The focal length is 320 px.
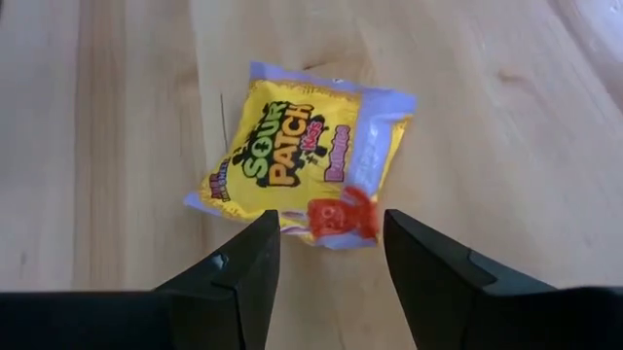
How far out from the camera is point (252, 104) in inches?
5.70

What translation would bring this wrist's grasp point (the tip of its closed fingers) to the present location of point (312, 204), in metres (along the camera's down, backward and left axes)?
(-0.007, -0.008, 0.009)

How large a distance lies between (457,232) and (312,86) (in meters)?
0.086

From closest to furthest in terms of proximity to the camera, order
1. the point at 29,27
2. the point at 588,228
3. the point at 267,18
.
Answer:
the point at 588,228 → the point at 267,18 → the point at 29,27

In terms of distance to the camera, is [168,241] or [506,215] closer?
[506,215]

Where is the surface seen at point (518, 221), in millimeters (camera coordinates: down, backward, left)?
(19, -122, -81)

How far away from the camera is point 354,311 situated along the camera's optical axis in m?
0.122

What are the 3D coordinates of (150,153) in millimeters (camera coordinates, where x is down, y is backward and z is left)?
(-10, -162, 82)

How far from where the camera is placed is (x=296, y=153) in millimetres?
123

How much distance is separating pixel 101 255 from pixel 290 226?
0.321 feet

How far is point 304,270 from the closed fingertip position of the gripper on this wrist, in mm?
33

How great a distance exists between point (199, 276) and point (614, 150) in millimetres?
158

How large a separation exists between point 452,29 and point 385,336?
14.3 cm

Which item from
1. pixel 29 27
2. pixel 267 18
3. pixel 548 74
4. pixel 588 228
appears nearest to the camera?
pixel 588 228

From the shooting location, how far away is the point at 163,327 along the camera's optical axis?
34 mm

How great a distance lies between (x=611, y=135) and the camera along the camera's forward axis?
0.414 ft

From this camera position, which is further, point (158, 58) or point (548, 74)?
point (158, 58)

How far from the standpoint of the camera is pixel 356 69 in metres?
0.156

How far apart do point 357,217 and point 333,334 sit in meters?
0.047

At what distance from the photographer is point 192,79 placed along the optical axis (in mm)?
172

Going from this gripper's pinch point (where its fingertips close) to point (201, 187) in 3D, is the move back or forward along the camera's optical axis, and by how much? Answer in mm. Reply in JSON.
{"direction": "forward", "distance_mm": 22}

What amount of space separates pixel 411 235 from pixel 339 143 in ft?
0.168

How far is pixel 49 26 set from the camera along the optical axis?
207mm

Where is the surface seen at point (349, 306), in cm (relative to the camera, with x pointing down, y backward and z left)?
(5.2, -12.3, -1.6)

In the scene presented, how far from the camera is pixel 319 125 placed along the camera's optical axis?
0.127m

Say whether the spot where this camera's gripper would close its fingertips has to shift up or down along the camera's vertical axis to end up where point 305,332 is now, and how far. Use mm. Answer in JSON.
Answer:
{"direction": "down", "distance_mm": 43}
